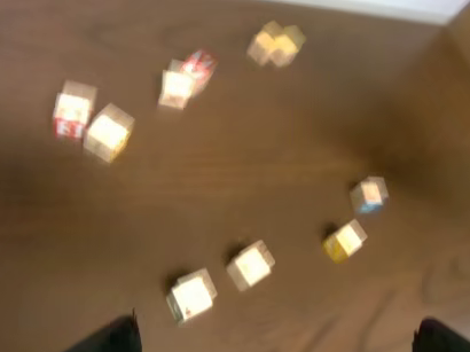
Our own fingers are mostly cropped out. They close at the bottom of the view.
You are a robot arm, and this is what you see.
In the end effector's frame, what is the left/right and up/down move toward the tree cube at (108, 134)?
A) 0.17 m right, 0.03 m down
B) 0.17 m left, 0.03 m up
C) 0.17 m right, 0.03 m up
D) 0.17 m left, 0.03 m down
D) 0.17 m left, 0.03 m down
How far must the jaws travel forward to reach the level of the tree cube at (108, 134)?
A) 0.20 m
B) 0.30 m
B) 0.30 m
